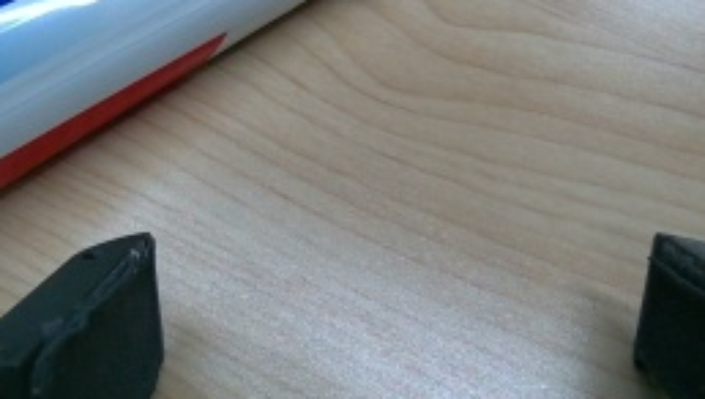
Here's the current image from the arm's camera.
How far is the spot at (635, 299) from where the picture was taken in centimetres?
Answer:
About 10.8 centimetres
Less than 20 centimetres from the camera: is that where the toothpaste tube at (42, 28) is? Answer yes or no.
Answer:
Yes
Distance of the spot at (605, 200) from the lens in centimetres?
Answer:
About 11.8 centimetres
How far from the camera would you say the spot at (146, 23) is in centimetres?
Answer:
About 11.4 centimetres
